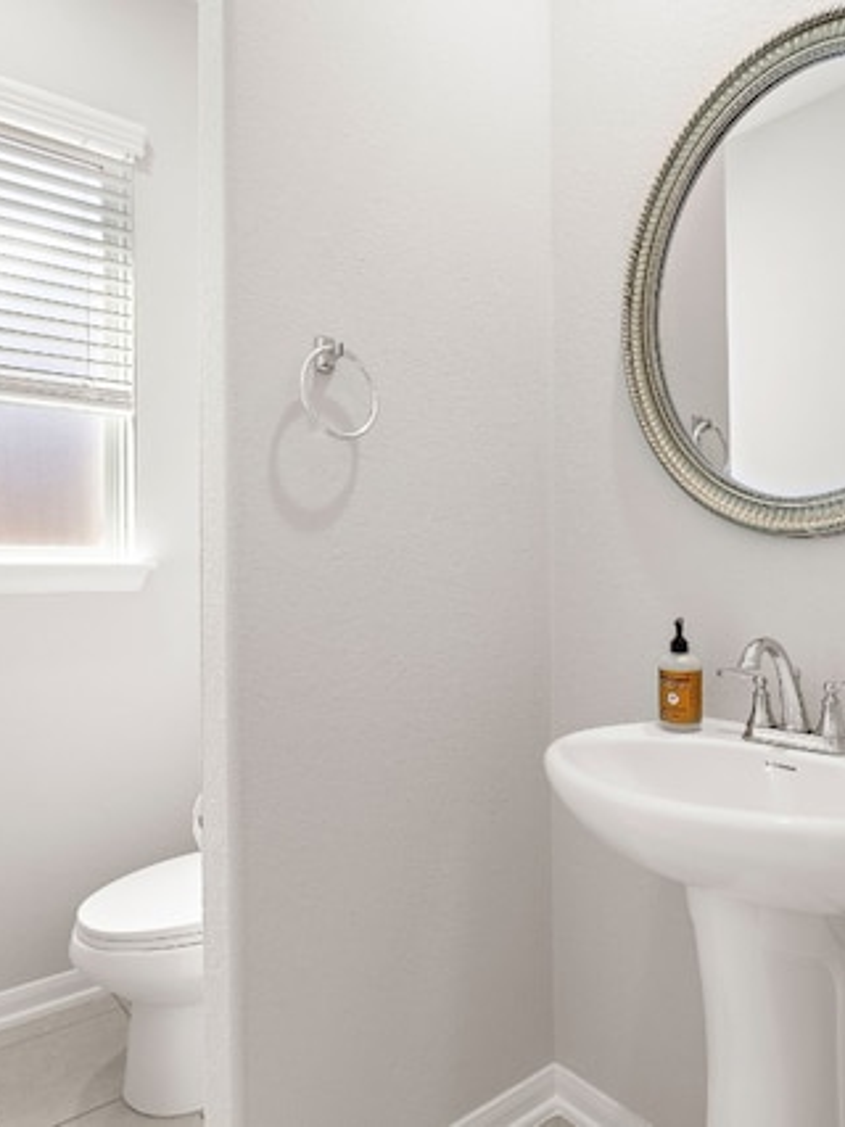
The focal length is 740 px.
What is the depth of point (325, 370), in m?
1.213
